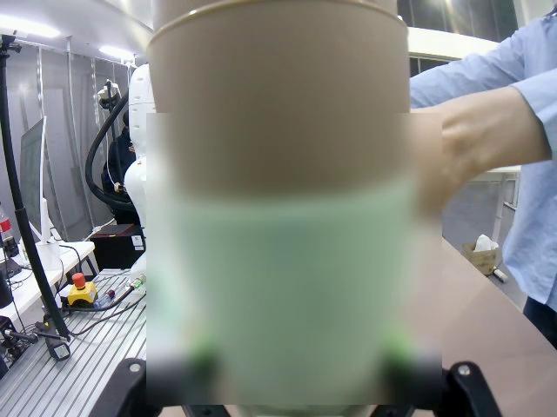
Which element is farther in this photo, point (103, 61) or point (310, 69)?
point (103, 61)

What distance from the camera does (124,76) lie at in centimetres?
460.0

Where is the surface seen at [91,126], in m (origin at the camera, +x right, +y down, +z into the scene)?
(-2.761, -1.430, 3.911)

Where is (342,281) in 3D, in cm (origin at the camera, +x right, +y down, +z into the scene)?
(1.8, 1.6, 8.1)

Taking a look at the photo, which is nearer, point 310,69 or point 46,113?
point 310,69

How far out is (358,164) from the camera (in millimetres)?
74

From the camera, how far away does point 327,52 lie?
6.5cm

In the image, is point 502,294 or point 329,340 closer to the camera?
point 329,340

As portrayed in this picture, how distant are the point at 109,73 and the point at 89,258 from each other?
11.535 ft

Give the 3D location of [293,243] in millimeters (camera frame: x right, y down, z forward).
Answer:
(4, 6, 80)

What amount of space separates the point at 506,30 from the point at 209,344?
7906 mm

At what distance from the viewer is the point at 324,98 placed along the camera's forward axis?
68 mm

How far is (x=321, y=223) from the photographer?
7.8 cm

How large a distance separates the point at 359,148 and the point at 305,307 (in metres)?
0.04

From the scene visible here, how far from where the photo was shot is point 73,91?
332.1 cm

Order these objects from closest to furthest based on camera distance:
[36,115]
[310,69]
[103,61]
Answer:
[310,69] → [36,115] → [103,61]

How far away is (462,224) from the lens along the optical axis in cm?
306.7

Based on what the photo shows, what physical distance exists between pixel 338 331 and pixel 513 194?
5.37 meters

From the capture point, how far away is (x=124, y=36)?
136.47 inches

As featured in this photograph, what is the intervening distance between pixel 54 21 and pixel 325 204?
13.045 ft

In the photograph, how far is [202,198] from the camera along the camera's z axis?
0.08 metres

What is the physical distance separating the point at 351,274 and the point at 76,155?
4560 mm

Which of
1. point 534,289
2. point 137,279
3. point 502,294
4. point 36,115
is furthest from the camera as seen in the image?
point 36,115
